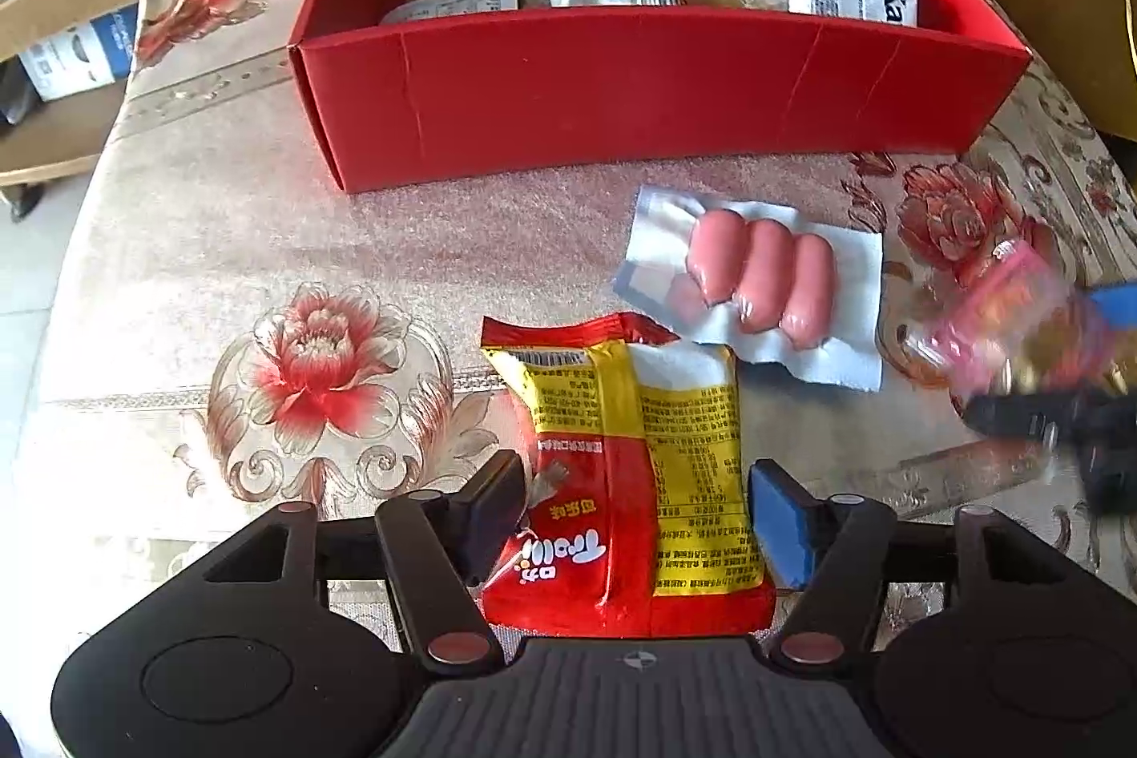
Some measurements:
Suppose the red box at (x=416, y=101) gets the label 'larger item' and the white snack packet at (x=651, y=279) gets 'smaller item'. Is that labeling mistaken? No.
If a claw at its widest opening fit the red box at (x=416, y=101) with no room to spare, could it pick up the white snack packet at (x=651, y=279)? Yes.
